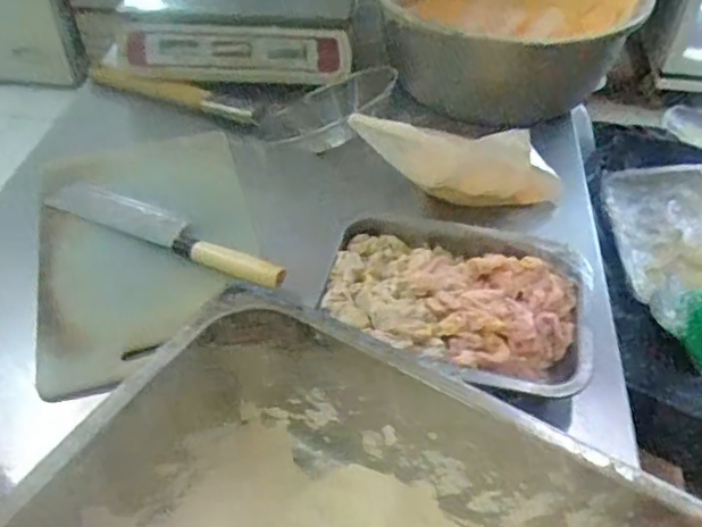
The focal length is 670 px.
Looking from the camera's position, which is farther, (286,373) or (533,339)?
(533,339)

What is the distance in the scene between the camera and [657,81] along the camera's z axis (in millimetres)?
1998

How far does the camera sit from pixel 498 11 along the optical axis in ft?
3.384

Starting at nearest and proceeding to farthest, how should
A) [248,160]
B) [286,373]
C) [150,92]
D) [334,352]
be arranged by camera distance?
1. [334,352]
2. [286,373]
3. [248,160]
4. [150,92]

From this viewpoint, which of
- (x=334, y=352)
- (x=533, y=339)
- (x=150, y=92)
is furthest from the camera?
(x=150, y=92)

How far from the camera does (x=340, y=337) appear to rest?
454 millimetres

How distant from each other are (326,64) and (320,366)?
0.513 metres

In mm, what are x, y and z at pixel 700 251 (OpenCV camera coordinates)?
(616, -21, 1173)

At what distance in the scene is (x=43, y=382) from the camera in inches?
23.31

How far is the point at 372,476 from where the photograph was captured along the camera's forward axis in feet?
1.704

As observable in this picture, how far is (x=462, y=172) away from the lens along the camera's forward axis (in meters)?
0.706

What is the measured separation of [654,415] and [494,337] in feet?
1.671

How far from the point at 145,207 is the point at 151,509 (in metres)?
0.365

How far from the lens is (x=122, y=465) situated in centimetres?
44.3

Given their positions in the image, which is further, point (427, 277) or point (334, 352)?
point (427, 277)

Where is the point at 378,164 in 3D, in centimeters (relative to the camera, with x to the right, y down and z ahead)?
(3.4, -12.2, 81.9)

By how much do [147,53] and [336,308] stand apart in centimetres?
52.5

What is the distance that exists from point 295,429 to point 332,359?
0.102 metres

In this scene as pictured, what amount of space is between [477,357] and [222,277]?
0.278 meters

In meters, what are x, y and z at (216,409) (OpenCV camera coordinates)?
(-0.105, 0.114, 0.522)

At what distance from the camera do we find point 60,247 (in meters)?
0.715

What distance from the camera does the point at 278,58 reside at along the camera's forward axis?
34.19 inches
